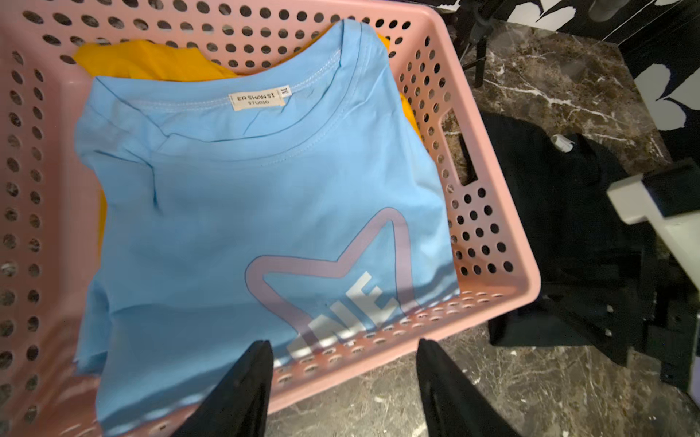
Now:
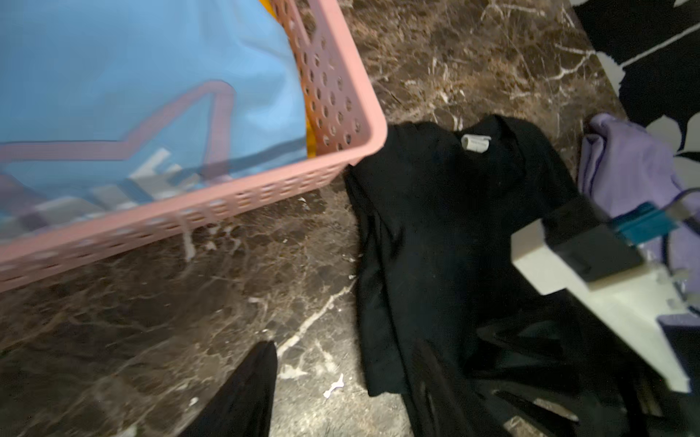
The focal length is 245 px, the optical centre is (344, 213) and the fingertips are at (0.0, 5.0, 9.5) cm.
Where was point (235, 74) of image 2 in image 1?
[403, 202]
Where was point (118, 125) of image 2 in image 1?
[330, 247]
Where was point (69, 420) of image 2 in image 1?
out of view
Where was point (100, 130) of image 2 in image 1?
[319, 250]
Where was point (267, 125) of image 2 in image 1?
[431, 251]
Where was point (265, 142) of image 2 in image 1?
[432, 268]
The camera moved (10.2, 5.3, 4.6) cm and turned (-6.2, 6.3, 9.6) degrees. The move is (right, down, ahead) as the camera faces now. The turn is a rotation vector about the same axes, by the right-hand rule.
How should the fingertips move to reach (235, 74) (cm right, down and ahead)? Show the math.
In image 1: (403, 202)
Lens distortion: small
Corrected for the turn = (403, 202) rotated by (6.2, -6.3, -9.6) degrees = (371, 168)
Shift in x = 371 - 235 = 136 px
Pixels from centre = 371 - 344 = 27 px
Depth = (focal length · move right - pixels from centre · move ahead) / shift = (245 · 10.2 - 27 · 4.6) / 136 = (2499 - 124.2) / 136 = 2374.8 / 136 = 17.5 cm
Right of the camera ≈ -7.8 cm
Down from the camera ≈ -9.3 cm
Offset = (right, down, depth) - fingertips = (-7.8, -9.3, 17.5) - (0.0, 5.0, 9.5) = (-7.8, -14.3, 8.0) cm
Between the fingers? no
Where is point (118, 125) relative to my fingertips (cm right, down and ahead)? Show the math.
In image 1: (330, 247)
Lens distortion: small
Corrected for the turn = (330, 247) rotated by (6.2, -6.3, -9.6) degrees = (307, 225)
Shift in x = 307 - 118 = 189 px
Pixels from centre = 307 - 344 = -37 px
Depth = (focal length · move right - pixels from centre · move ahead) / shift = (245 · 10.2 - (-37) · 4.6) / 189 = (2499 - (-170.2)) / 189 = 2669.2 / 189 = 14.1 cm
Right of the camera ≈ -13.1 cm
Down from the camera ≈ -4.7 cm
Offset = (right, down, depth) - fingertips = (-13.1, -4.7, 14.1) - (0.0, 5.0, 9.5) = (-13.1, -9.7, 4.6) cm
Between the fingers? no
